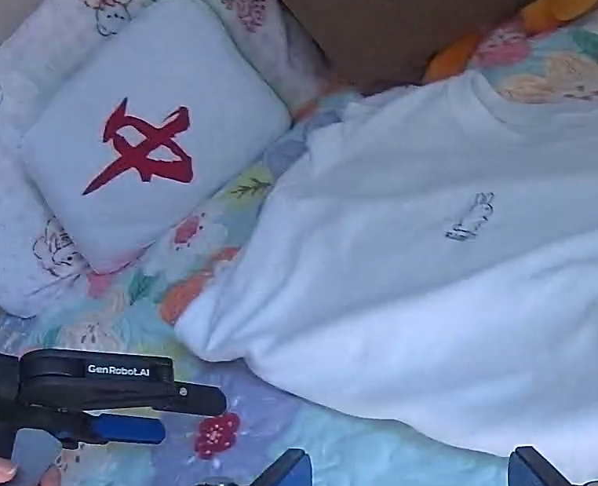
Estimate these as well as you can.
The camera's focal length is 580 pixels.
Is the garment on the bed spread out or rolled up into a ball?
It is spread out on the bed, with some loose wrinkles.

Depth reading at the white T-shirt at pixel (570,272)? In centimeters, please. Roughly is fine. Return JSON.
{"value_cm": 30}

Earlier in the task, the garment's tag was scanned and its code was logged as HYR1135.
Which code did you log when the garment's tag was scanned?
The code logged from the garment's tag was HYR1135.

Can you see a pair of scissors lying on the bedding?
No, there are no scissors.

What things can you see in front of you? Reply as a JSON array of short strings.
["white T-shirt", "white pillow with a red symbol", "pale patterned pillow", "floral bedding", "black gripper device with a blue jaw", "brown object at the top edge"]

